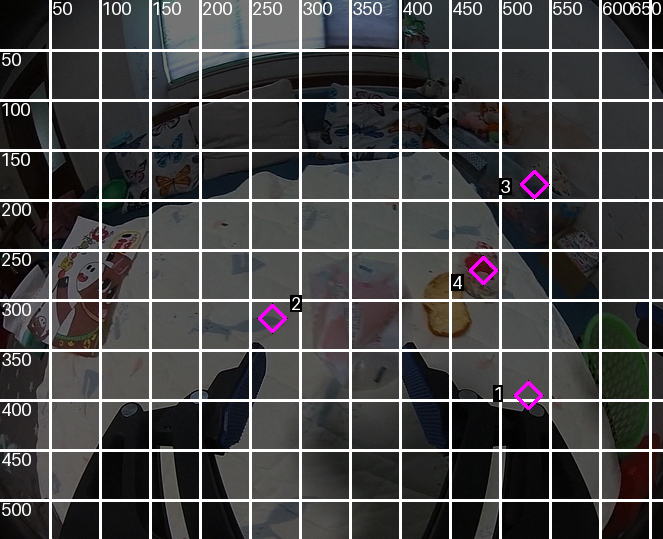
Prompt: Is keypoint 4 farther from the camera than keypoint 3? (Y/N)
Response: N

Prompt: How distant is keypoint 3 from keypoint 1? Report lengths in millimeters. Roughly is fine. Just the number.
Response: 823

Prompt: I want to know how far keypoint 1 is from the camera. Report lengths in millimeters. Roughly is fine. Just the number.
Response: 177

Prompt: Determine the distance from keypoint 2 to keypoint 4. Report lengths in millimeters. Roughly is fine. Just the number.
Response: 223

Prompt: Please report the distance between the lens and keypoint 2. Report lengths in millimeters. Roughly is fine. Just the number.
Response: 256

